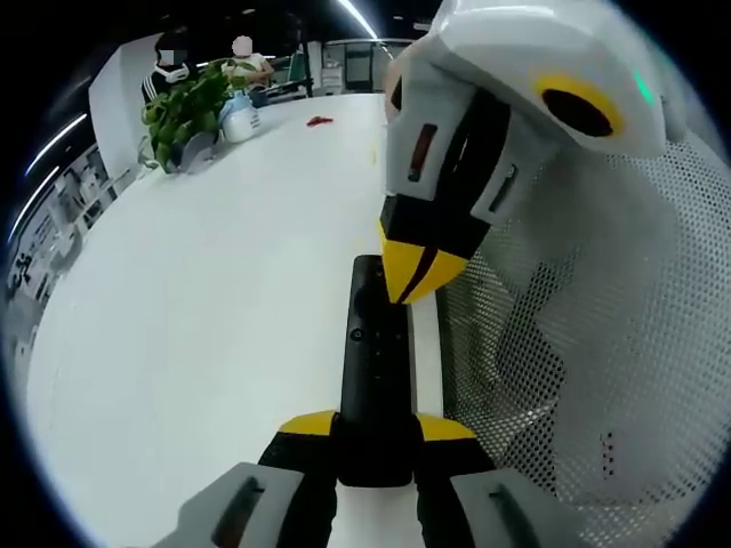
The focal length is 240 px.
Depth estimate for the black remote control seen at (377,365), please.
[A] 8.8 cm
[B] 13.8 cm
B
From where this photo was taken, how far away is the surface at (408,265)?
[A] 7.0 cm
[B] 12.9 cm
B
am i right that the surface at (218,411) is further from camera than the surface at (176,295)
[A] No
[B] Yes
A
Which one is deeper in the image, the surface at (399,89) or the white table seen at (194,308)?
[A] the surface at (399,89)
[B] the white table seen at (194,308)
B
